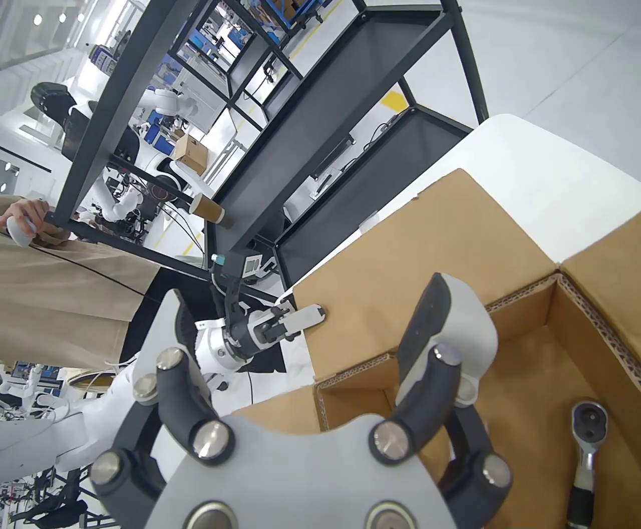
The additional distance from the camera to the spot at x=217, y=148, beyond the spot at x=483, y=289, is 132.0 cm.
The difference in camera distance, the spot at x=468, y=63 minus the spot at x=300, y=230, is -49.6 cm.
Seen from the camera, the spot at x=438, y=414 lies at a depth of 6.2 cm.
